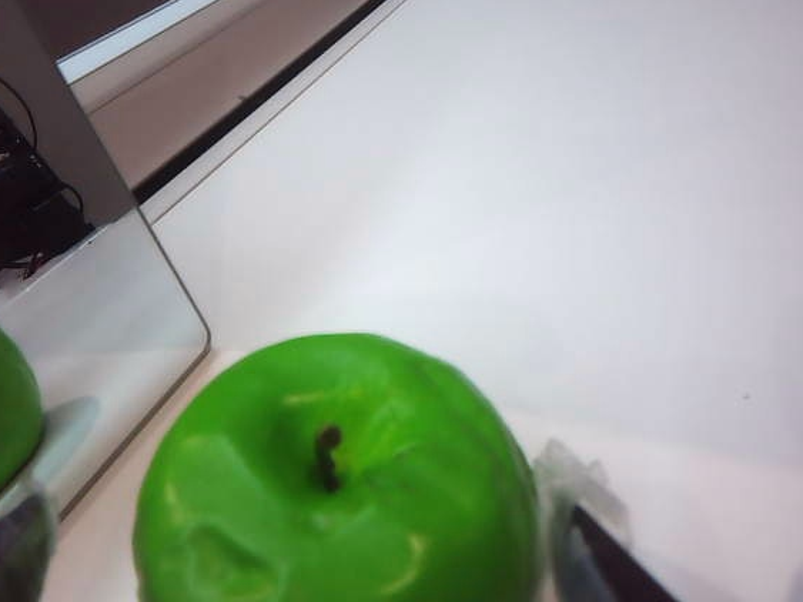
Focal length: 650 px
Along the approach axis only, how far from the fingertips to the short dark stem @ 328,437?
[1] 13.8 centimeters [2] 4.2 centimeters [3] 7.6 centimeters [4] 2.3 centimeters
[4]
